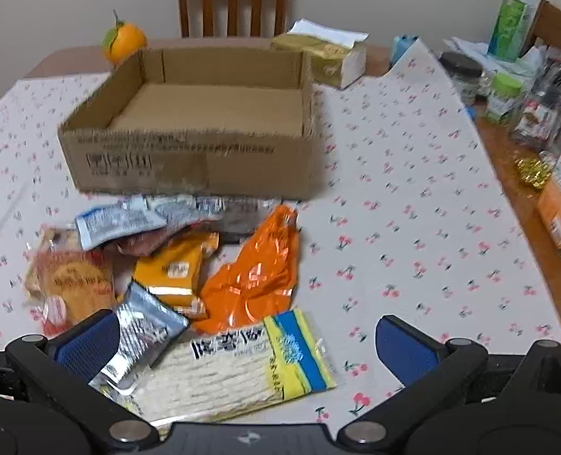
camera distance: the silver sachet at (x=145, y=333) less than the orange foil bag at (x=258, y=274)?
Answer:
yep
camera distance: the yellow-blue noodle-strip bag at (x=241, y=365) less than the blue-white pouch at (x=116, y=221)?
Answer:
yep
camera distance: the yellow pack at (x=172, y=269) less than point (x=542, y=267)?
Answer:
yep
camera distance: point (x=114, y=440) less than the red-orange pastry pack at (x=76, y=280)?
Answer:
yep
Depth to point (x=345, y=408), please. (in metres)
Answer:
around 0.254 metres
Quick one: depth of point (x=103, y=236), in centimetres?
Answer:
around 29.0 centimetres
